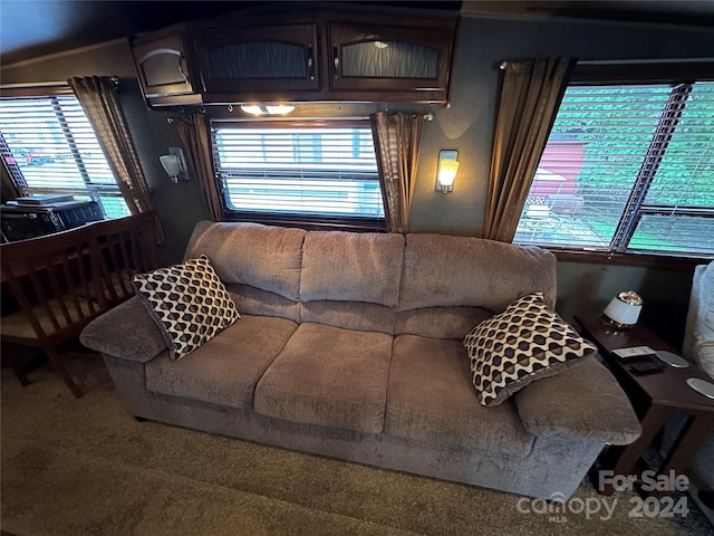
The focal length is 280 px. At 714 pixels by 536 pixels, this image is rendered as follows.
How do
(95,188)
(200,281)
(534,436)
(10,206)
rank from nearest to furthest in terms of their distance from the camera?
1. (534,436)
2. (200,281)
3. (10,206)
4. (95,188)

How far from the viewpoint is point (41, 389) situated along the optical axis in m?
1.89

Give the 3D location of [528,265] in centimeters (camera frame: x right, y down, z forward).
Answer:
(99, -2, 161)

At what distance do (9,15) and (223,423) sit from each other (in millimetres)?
2566

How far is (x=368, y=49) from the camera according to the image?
1.40 metres

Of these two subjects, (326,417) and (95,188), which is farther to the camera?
(95,188)

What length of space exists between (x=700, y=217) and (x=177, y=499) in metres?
3.33

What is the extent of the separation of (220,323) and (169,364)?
334 mm

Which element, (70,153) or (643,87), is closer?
(643,87)

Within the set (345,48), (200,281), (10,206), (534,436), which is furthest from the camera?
(10,206)

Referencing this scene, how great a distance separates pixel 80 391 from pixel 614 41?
3.88 m

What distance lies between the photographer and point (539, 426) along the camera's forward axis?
3.62 ft

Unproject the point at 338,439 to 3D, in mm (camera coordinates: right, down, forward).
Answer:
(-93, 863, 1398)

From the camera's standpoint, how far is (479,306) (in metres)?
1.70

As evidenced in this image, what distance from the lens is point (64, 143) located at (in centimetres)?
256

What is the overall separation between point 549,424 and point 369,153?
5.99 ft

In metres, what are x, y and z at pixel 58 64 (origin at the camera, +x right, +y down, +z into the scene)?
(-2.40, -1.64, 2.23)

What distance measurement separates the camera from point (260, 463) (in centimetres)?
147

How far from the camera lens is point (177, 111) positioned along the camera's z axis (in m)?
2.10

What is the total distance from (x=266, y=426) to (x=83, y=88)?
9.35 ft

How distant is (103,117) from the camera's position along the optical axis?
220 cm

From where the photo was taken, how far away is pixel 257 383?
1.38 metres

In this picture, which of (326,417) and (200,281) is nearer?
(326,417)
